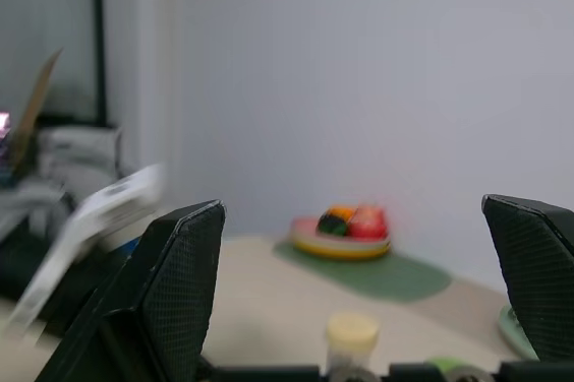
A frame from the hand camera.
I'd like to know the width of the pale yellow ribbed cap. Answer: The span of the pale yellow ribbed cap from edge to edge is 3.2 cm.
